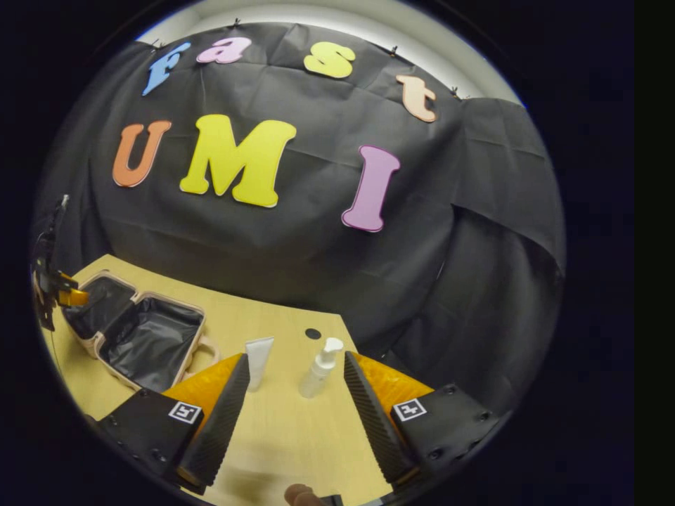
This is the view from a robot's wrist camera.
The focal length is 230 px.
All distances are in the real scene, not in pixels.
[request] What's the straight distance from point (390,398) over to point (326,252)? No need to be exact.
[reply] around 0.67 m
[request] Less than 0.3 m between the lens and point (275,197)?
[reply] no
[request] From the camera, how far is point (353,358)? No need to be exact.
[reply] around 0.13 m
[request] Order point (195,178) and point (390,398) by distance to the camera: which is closest?
[reply] point (390,398)
[request] distance camera point (326,252)
No need to be exact.
[reply] around 0.75 m
[request] Not the pixel distance, the real one: how far is point (195,178) from point (275,197)? No need to be exact.
[reply] around 0.29 m
[request] How far does point (405,102) lie from the point of view of this shot? No need to be exact.
[reply] around 0.65 m
[request] Depth reading at point (444,148)? No need to be exact.
[reply] around 0.76 m
